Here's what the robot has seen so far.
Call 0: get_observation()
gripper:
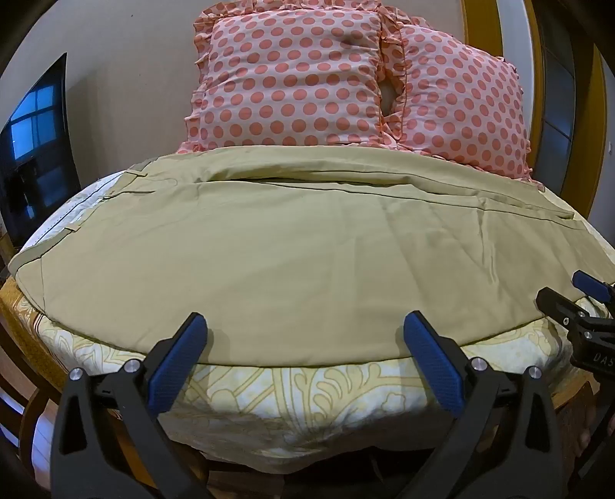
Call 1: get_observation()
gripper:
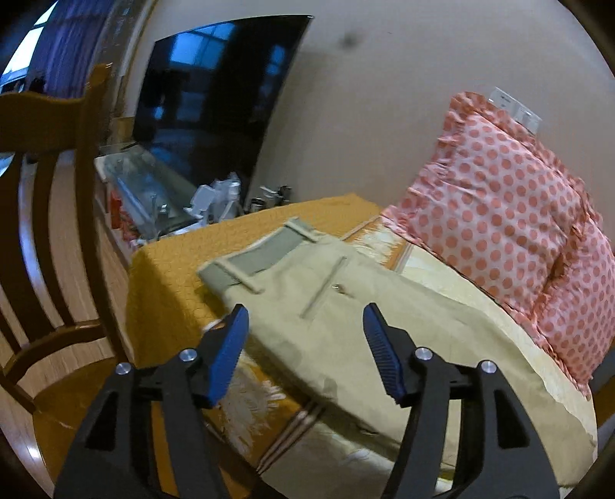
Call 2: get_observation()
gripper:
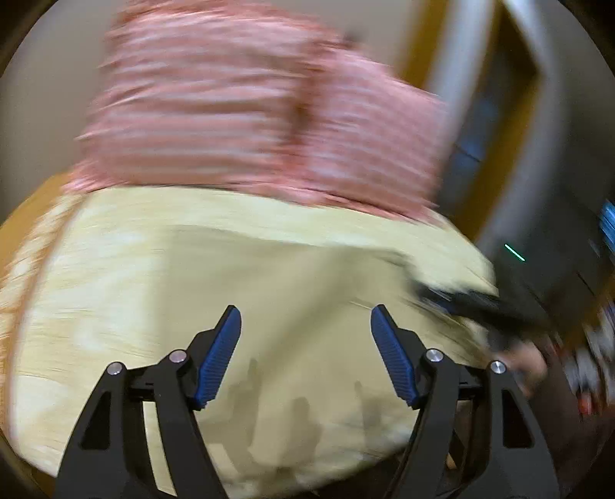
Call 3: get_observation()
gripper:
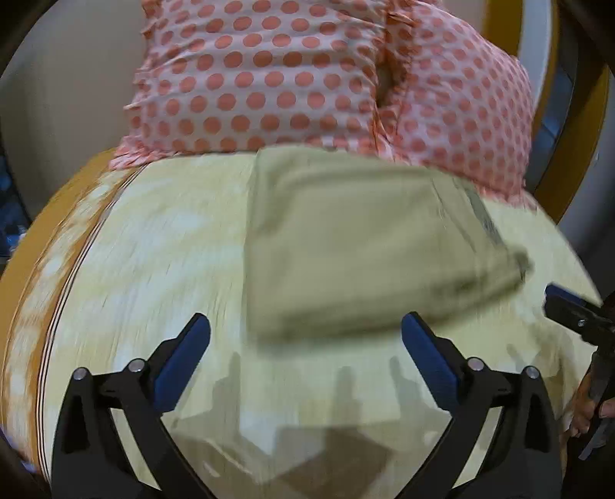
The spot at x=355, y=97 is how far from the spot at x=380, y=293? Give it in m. 0.331
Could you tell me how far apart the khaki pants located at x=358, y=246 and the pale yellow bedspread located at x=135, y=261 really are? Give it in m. 0.208
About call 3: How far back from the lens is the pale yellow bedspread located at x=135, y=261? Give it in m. 0.180
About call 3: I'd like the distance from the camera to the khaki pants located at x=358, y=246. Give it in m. 0.200
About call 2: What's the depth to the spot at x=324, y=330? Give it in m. 0.232
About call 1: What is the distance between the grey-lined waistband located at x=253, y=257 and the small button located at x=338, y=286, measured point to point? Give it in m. 0.096
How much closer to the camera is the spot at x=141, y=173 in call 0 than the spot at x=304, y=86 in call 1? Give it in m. 0.354
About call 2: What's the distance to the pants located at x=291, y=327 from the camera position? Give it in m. 0.225
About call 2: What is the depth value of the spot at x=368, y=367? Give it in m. 0.208
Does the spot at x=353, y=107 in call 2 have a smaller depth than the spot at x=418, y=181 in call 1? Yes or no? yes
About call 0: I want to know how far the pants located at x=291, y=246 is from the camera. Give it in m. 0.173
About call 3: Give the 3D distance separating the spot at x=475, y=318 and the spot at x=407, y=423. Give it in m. 0.125
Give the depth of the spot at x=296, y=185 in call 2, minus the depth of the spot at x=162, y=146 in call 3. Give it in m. 0.174
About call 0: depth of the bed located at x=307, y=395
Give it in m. 0.086
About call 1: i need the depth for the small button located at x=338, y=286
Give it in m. 0.252
